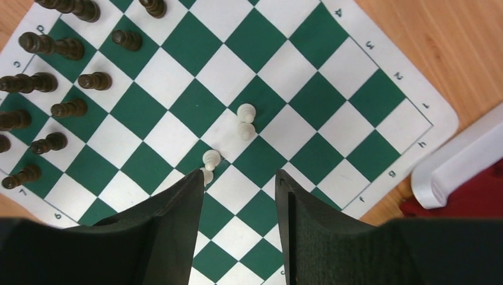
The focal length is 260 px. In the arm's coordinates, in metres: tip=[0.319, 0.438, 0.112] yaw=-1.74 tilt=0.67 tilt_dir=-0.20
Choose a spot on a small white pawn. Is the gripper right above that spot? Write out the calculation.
Small white pawn: at (247, 133)
Going straight down, the gripper lands at: (240, 144)
Offset right in the image ≈ 0.006 m
Offset up in the image ≈ 0.011 m
Image right, in the arm's axes = (cos(yaw), sin(yaw)) = (cos(-1.74), sin(-1.74)) = (-0.168, -0.986)
Image up, in the arm's axes = (-sin(yaw), cos(yaw)) = (0.986, -0.168)
Move = offset right × image right + offset up × image up = 0.006 × (-0.168, -0.986) + 0.011 × (0.986, -0.168) = (0.010, -0.008) m
Target = tip + move = (0.319, 0.438) + (0.010, -0.008) = (0.329, 0.430) m
Distance to move = √(0.010² + (-0.008)²) = 0.013 m
Lined up (within 0.02 m)? 0.013 < 0.02, so yes
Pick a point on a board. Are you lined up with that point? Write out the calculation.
Board: at (298, 57)
Going straight down, the gripper lands at: (240, 144)
Offset right in the image ≈ 0.048 m
Offset up in the image ≈ 0.075 m
Image right, in the arm's axes = (cos(yaw), sin(yaw)) = (cos(-1.74), sin(-1.74)) = (-0.168, -0.986)
Image up, in the arm's axes = (-sin(yaw), cos(yaw)) = (0.986, -0.168)
Move = offset right × image right + offset up × image up = 0.048 × (-0.168, -0.986) + 0.075 × (0.986, -0.168) = (0.066, -0.060) m
Target = tip + move = (0.319, 0.438) + (0.066, -0.060) = (0.385, 0.378) m
Distance to move = √(0.066² + (-0.060)²) = 0.089 m
Lined up (within 0.02 m)? 0.089 ≥ 0.02, so no
